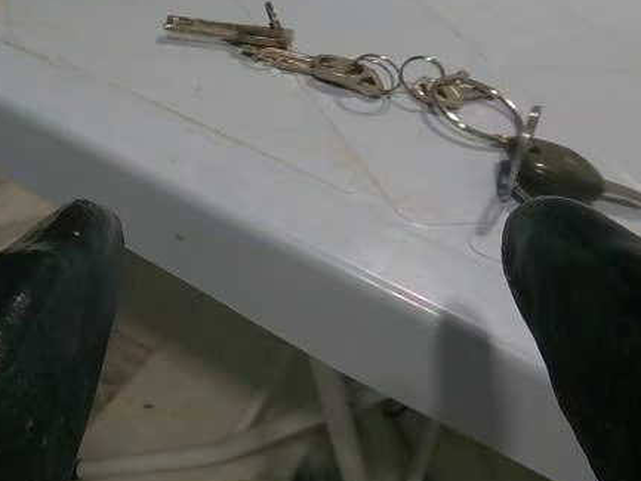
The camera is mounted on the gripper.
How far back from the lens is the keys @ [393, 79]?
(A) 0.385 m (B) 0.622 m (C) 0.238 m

(C) 0.238 m

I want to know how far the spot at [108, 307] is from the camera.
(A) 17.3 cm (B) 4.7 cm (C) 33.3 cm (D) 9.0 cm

(D) 9.0 cm

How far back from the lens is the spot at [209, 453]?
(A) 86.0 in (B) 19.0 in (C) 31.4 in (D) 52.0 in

(C) 31.4 in

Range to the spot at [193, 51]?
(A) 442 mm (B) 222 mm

(B) 222 mm

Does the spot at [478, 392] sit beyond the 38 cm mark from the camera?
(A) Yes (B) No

(B) No

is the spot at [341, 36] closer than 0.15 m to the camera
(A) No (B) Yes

(A) No

